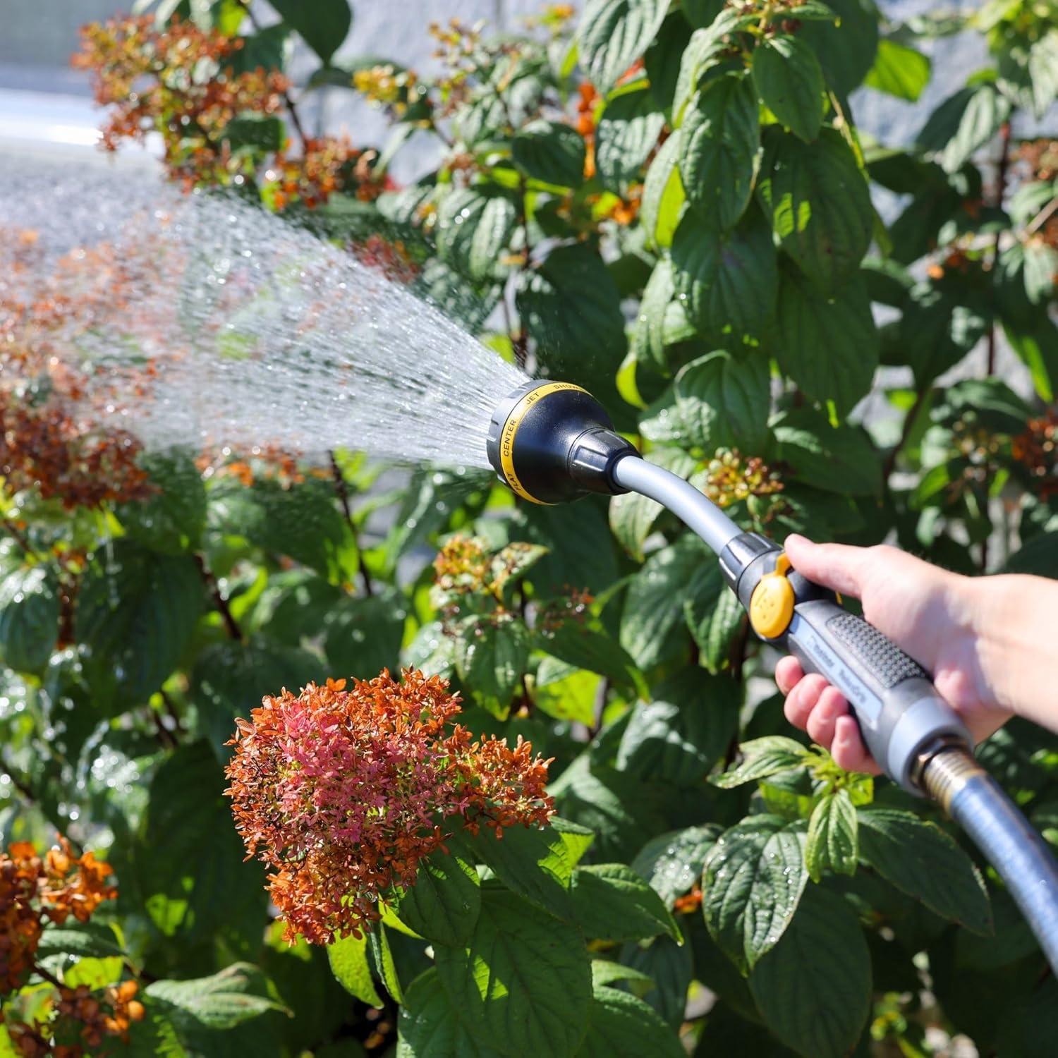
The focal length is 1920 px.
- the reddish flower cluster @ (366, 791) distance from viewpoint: 36.1 inches
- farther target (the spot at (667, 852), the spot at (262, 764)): the spot at (667, 852)
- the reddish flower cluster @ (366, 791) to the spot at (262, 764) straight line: 2.0 inches
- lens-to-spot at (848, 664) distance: 34.7 inches
